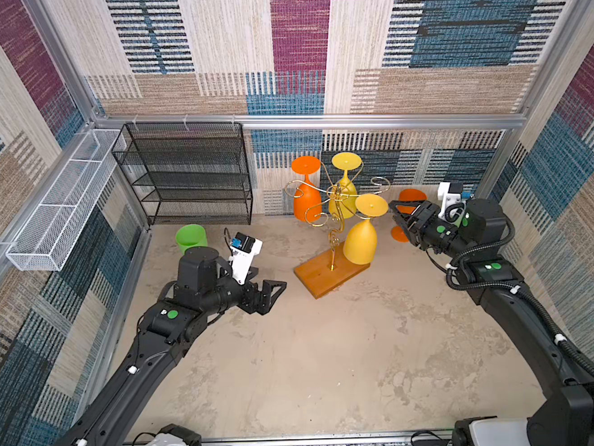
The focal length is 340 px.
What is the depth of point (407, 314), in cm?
99.2
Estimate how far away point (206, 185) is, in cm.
116.8
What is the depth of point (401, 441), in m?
0.795
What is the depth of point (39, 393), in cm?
74.7
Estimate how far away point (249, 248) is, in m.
0.641
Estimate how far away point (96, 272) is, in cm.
96.9
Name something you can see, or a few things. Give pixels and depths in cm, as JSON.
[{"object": "black mesh shelf rack", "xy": [183, 173], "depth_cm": 113.0}]
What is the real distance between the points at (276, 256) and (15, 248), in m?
0.674
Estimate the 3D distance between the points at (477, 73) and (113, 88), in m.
0.963
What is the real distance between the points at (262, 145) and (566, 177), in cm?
81.7
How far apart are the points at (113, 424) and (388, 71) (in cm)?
95.1
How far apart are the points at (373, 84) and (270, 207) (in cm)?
53.3
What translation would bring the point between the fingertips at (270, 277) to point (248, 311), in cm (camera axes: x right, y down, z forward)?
-3.5, 5.7, -8.9
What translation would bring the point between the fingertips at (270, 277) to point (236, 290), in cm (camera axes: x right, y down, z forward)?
-5.5, 1.5, -10.3
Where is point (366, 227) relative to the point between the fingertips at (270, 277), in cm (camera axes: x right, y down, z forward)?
22.5, -11.4, 8.0
